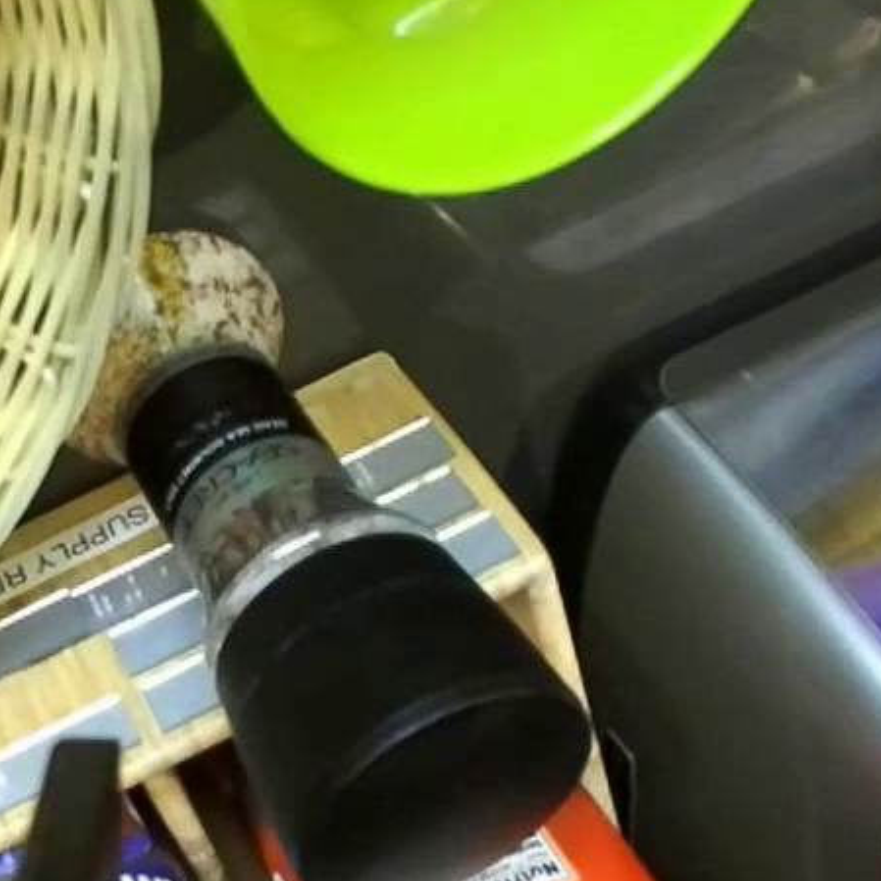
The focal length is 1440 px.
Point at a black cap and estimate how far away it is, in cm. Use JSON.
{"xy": [395, 711], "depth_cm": 23.7}
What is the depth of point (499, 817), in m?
0.259
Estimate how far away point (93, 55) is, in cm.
23.1
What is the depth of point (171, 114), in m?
0.302
